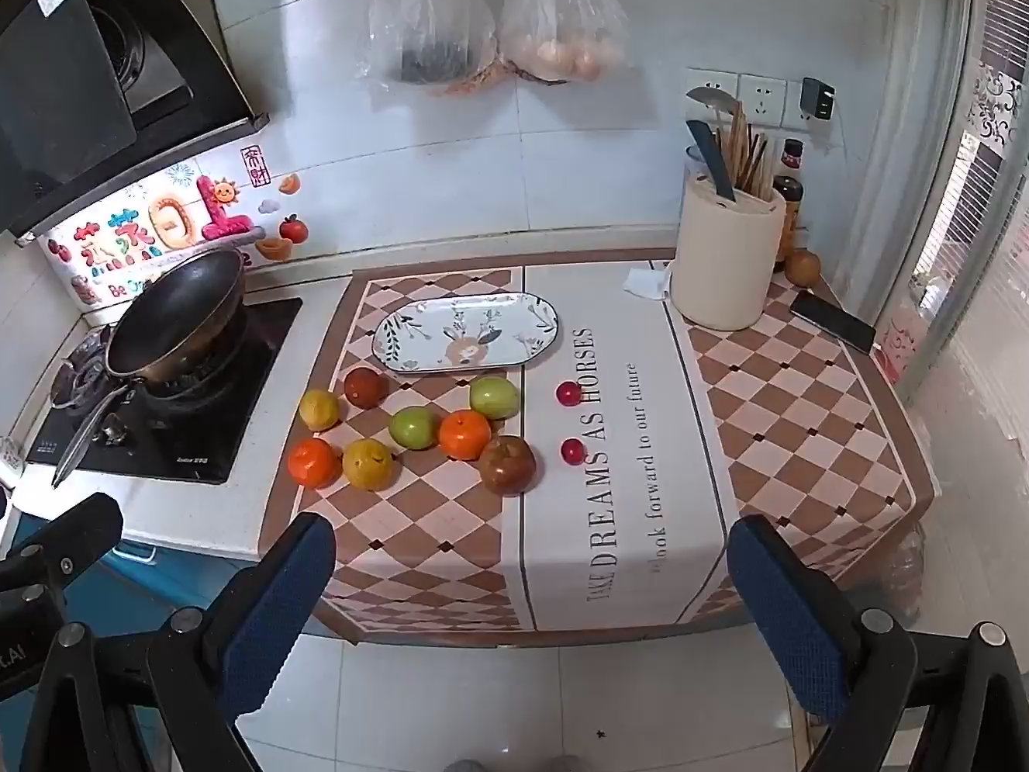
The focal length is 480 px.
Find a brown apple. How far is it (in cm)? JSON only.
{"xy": [508, 463], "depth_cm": 51.6}
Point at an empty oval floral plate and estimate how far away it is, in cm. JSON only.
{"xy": [465, 331], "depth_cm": 72.6}
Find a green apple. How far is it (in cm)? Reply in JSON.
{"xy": [412, 427], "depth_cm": 57.3}
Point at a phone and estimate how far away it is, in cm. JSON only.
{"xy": [833, 323], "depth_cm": 68.0}
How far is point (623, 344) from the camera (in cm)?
69.2
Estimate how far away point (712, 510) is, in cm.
50.6
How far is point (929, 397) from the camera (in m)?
0.626
